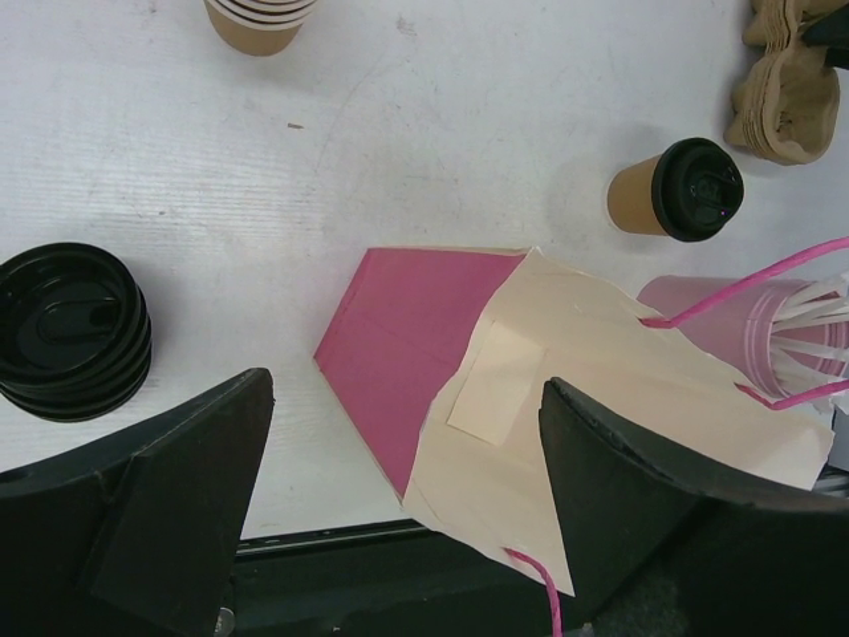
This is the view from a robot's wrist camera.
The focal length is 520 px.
### Treated as a south-up map, would the pink cup lie to the north of the black lid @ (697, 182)?
yes

### With columns numbered from the right edge, is the column shift that would bring the black lid to the centre negative or positive?
positive

